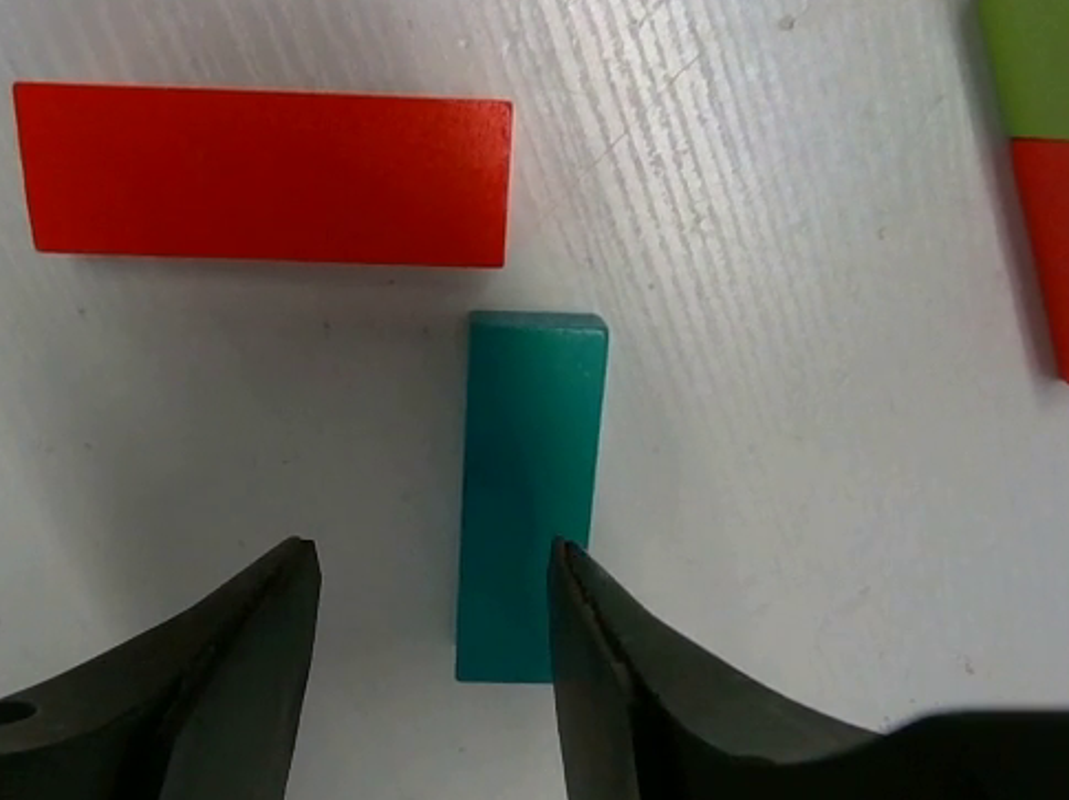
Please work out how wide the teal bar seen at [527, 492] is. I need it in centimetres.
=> 2.5 cm
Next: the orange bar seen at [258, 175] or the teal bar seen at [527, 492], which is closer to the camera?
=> the orange bar
